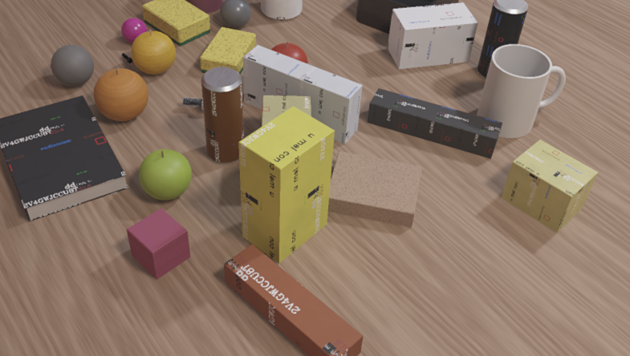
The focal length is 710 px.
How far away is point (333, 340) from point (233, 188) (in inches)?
11.56

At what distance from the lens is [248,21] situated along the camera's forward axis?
1.247 metres

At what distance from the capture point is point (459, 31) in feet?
3.824

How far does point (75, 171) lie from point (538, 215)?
619 millimetres

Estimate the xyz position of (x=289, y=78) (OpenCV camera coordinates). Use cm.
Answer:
(-3.7, -14.3, 102.8)

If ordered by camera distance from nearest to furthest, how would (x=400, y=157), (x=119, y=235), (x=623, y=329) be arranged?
(x=623, y=329), (x=119, y=235), (x=400, y=157)

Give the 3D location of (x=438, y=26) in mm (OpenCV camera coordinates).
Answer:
(199, -245, 1149)

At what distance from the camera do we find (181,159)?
92.9 cm

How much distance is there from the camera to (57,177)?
938 millimetres

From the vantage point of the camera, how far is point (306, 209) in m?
0.866

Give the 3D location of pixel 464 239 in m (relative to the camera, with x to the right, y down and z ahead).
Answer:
(0.193, 0.079, 0.926)

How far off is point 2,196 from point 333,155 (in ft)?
1.489

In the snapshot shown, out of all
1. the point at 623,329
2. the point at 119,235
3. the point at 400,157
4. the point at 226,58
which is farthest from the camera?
the point at 226,58

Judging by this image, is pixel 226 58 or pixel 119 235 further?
pixel 226 58

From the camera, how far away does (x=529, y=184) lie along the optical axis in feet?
3.063

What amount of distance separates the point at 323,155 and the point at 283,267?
0.500ft

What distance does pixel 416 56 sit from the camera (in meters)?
1.180

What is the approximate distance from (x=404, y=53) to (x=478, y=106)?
0.491 ft

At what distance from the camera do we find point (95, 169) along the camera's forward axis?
95.2 centimetres

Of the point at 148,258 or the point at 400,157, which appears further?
the point at 400,157

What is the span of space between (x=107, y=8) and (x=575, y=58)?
83.5 centimetres

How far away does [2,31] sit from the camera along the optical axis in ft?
4.006
